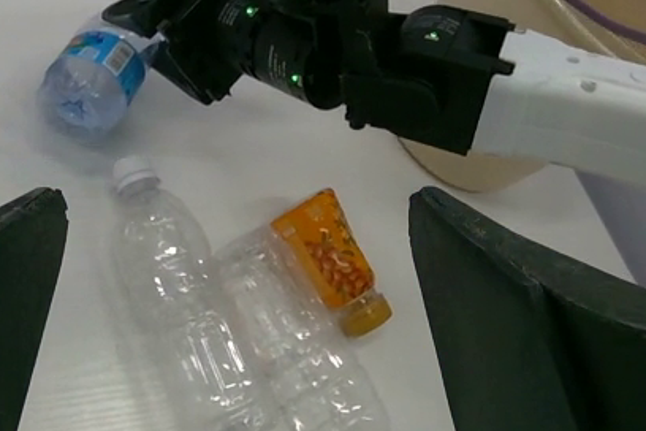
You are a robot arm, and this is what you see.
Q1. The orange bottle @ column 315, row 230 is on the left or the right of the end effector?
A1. Right.

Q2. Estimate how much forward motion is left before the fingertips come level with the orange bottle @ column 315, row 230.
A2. Something like 6.6 inches.

